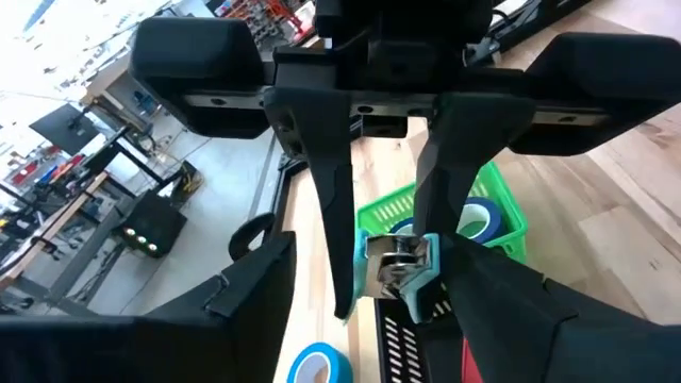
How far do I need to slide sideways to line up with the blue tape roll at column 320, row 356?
left by 1.3 in
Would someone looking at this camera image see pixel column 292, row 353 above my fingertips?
no
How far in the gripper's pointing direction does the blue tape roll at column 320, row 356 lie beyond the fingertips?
6.2 in
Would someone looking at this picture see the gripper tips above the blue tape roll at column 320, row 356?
yes
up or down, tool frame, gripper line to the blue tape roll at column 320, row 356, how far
down by 8.0 in
